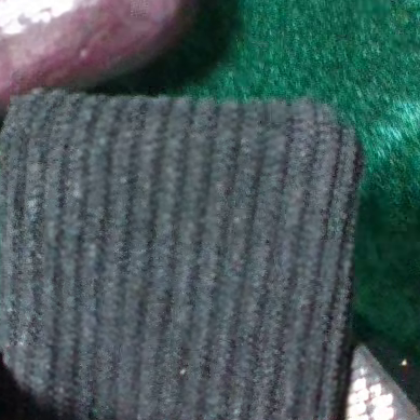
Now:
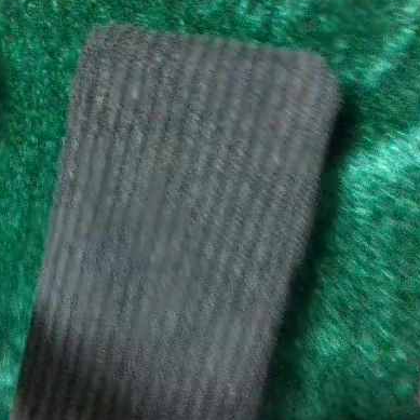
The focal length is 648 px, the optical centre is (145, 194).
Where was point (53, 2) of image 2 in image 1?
out of view
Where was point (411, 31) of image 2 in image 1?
out of view
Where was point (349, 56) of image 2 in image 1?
out of view
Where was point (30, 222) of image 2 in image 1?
hidden
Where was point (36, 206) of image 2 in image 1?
hidden
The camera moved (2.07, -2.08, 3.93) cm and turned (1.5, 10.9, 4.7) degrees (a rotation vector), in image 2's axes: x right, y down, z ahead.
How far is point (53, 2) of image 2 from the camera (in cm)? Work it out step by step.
Match in image 1: out of view, so can't triangulate
Depth by eye ≈ 14.9 cm
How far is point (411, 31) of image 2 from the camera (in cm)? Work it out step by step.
Match in image 1: out of view, so can't triangulate
Depth by eye ≈ 14.3 cm
